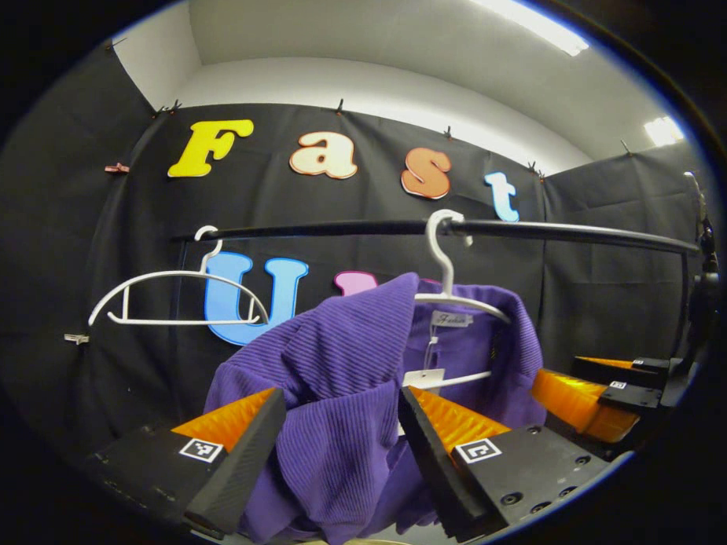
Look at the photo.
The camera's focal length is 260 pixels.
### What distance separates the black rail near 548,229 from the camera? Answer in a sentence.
The distance from the camera to the black rail near 548,229 is 19.0 cm.

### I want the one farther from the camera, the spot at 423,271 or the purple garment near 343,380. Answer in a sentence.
Between the spot at 423,271 and the purple garment near 343,380, the more distant from the lens is the spot at 423,271.

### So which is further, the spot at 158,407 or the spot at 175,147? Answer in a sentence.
Of the spot at 158,407 and the spot at 175,147, the one farther from the camera is the spot at 175,147.

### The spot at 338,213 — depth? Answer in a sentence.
Along the camera's viewing axis, the spot at 338,213 is 78.4 cm out.

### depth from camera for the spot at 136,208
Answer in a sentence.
The camera sees the spot at 136,208 at a depth of 62.4 cm.

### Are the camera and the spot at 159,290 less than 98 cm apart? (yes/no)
yes

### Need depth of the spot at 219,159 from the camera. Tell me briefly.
The depth of the spot at 219,159 is 71.6 cm.

